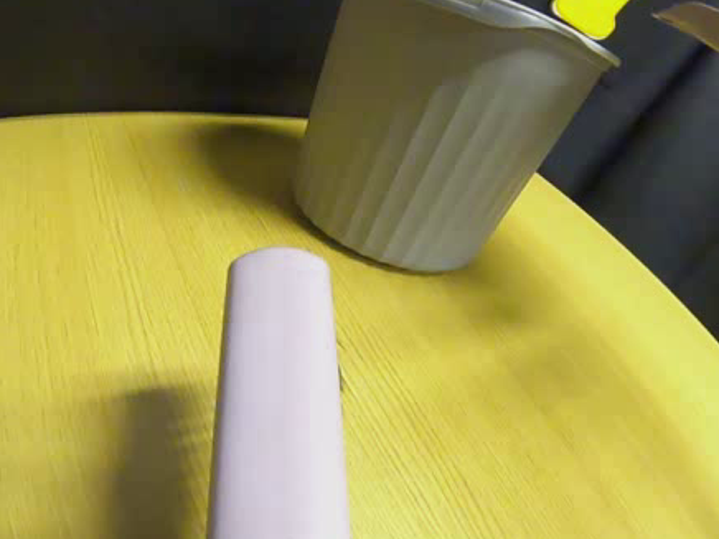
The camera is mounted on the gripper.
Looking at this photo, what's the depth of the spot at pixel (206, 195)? about 43.5 centimetres
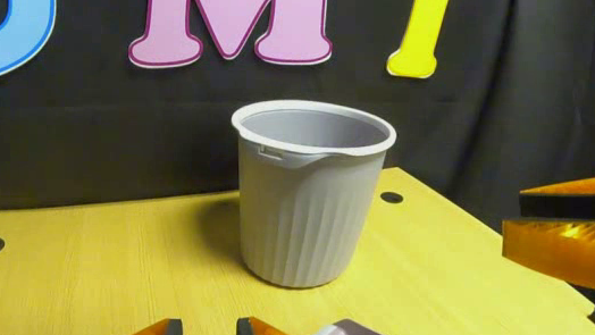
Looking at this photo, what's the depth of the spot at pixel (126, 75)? about 50.3 centimetres
